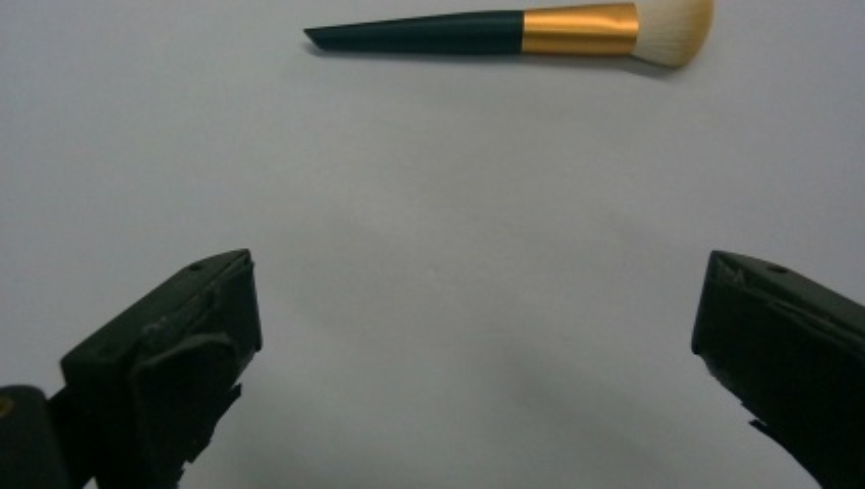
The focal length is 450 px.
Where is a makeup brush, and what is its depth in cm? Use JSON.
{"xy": [653, 31], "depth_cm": 17.8}
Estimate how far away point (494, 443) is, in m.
0.137
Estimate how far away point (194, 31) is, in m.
0.220
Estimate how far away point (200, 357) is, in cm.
6.9
